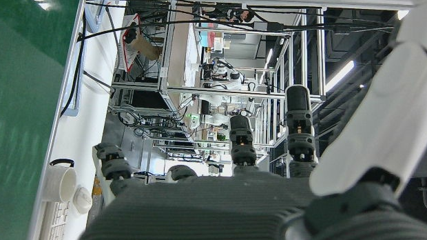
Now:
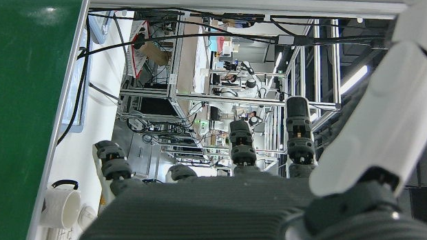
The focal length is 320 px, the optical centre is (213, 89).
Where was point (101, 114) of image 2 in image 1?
[94, 101]
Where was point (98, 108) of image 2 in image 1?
[91, 96]
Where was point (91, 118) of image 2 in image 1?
[85, 105]
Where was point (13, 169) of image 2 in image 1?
[31, 118]
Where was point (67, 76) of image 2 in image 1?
[71, 50]
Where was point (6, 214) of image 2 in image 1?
[26, 152]
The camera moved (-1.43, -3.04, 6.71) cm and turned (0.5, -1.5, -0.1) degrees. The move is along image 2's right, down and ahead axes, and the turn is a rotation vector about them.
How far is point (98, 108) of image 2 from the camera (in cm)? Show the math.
Match in image 1: (91, 96)
Lens distortion: small
Corrected for the turn = (91, 96) rotated by (-0.5, 1.5, 0.1) degrees = (100, 99)
Shift in y = 99 - 108 = -9 px, too small to triangulate
Estimated depth ~ 100.6 cm
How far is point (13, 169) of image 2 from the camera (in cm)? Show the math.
Match in image 1: (31, 118)
Lens distortion: small
Corrected for the turn = (31, 118) rotated by (-0.5, 1.5, 0.1) degrees = (42, 120)
Shift in y = 120 - 169 = -49 px
Pixels from centre = 120 - 89 = 31 px
Depth = (focal length * move down - pixels from centre * move ahead) / shift = (320 * (-3.04) - 31 * 6.71) / (-49) = (-972.8 - 208.01) / (-49) = -1180.81 / (-49) = 24.1 cm
